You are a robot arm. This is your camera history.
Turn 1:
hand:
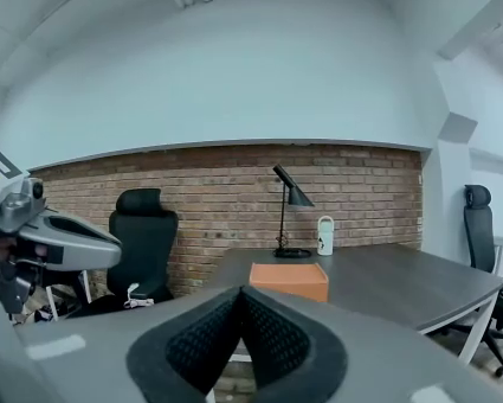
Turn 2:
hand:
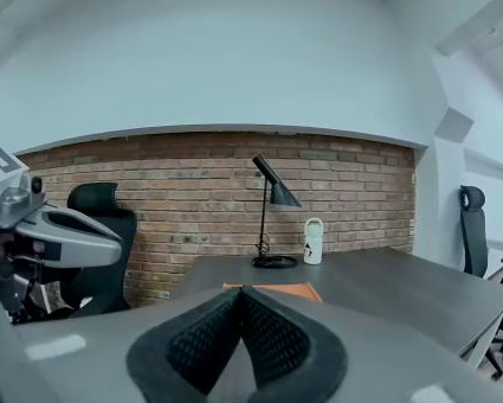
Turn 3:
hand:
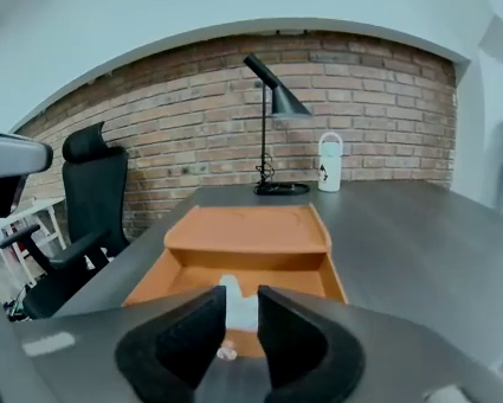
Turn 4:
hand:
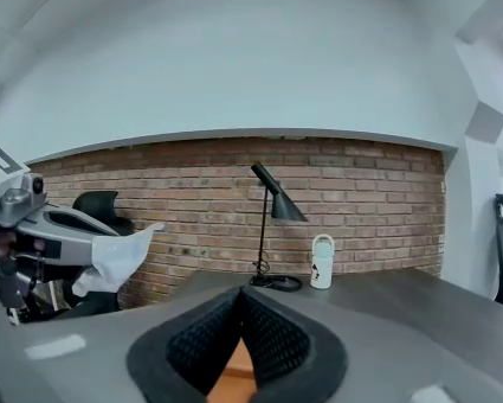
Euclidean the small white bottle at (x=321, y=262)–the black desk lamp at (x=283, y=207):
28.3 cm
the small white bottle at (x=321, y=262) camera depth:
70.3 cm
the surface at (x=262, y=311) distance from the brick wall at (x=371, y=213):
97.8 cm
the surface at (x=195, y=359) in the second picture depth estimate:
6.0 cm
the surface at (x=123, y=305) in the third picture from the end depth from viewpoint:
69.4 cm
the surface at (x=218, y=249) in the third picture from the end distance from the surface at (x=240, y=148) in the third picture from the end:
57.3 cm
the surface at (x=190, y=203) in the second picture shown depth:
95.1 cm
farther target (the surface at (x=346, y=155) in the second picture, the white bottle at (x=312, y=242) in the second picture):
The surface at (x=346, y=155) in the second picture
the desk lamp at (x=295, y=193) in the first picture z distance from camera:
98.5 cm
